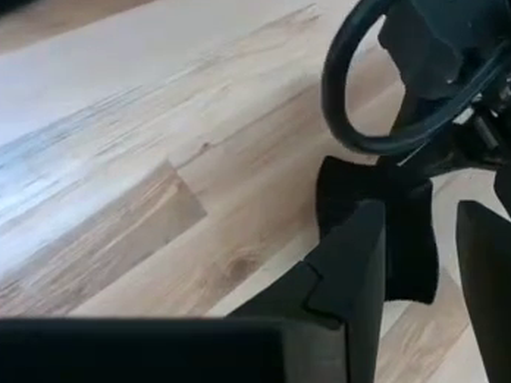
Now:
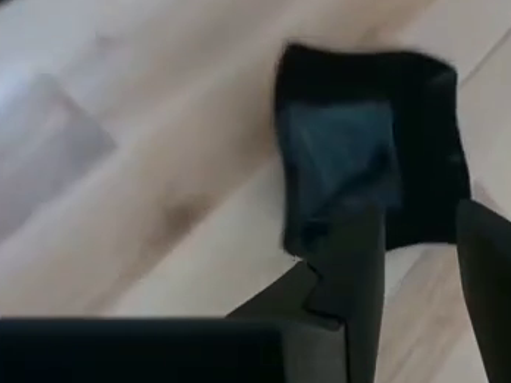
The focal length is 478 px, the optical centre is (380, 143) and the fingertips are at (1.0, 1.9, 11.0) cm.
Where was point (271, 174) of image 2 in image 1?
[306, 240]
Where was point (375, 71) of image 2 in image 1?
[381, 180]
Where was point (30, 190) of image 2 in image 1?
[149, 238]
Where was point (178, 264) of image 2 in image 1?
[236, 299]
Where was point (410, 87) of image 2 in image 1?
[399, 192]
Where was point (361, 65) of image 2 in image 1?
[373, 175]
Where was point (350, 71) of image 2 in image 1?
[366, 178]
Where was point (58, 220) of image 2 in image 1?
[164, 260]
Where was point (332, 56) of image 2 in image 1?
[353, 165]
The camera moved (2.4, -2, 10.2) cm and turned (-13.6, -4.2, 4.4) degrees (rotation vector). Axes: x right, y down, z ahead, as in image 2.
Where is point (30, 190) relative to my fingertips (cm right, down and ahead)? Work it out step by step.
Match in image 1: (149, 238)
Lens distortion: small
Without the rotation = (149, 238) rotated by (13.6, 4.2, -4.4) degrees = (199, 137)
Shift in x = 199 - 30 = 169 px
Pixels from centre = 199 - 380 = -181 px
Depth = (focal length * move right - pixels from centre * move ahead) / shift = (478 * 2.4 - (-181) * 10.2) / 169 = (1147.2 - (-1846.2)) / 169 = 2993.4 / 169 = 17.7 cm
Right of the camera ~ -13.1 cm
Down from the camera ~ 1.8 cm
Offset = (right, down, depth) - fingertips = (-13.1, 1.8, 17.7) - (1.0, 1.9, 11.0) = (-14.1, -0.1, 6.7) cm
If I closed now, would that point be between the fingertips? no
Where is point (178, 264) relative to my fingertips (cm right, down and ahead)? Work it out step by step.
Match in image 1: (236, 299)
Lens distortion: small
Without the rotation = (236, 299) rotated by (13.6, 4.2, -4.4) degrees = (287, 187)
Shift in x = 287 - 178 = 109 px
Pixels from centre = 287 - 380 = -93 px
Depth = (focal length * move right - pixels from centre * move ahead) / shift = (478 * 2.4 - (-93) * 10.2) / 109 = (1147.2 - (-948.6)) / 109 = 2095.8 / 109 = 19.2 cm
Right of the camera = (x - centre x) * depth / focal length = (178 - 380) * 19.2 / 478 = -8.1 cm
Down from the camera = (y - centre y) * depth / focal length = (264 - 143) * 19.2 / 478 = 4.9 cm
Offset = (right, down, depth) - fingertips = (-8.1, 4.9, 19.2) - (1.0, 1.9, 11.0) = (-9.1, 3.0, 8.2) cm
If I closed now, would that point be between the fingertips? no
